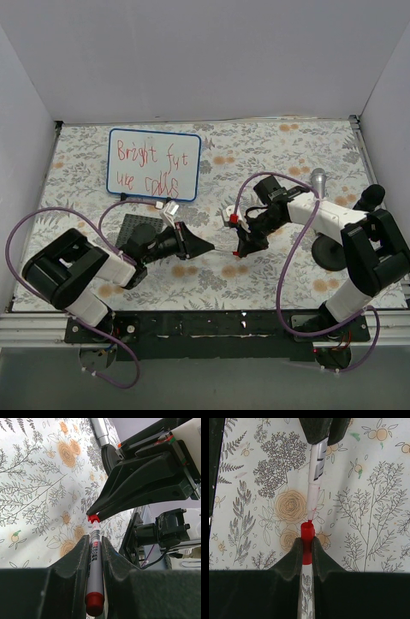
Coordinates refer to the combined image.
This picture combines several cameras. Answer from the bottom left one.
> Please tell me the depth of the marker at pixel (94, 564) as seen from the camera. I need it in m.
The marker at pixel (94, 564) lies at roughly 0.104 m from the camera.
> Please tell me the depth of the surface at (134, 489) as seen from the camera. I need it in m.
The surface at (134, 489) lies at roughly 0.188 m from the camera.
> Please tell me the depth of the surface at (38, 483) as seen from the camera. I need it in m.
The surface at (38, 483) lies at roughly 0.216 m from the camera.
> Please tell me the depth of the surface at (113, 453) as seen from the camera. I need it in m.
The surface at (113, 453) lies at roughly 0.442 m from the camera.
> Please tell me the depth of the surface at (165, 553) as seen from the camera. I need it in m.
The surface at (165, 553) lies at roughly 0.457 m from the camera.
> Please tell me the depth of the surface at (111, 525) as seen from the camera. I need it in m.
The surface at (111, 525) lies at roughly 0.380 m from the camera.
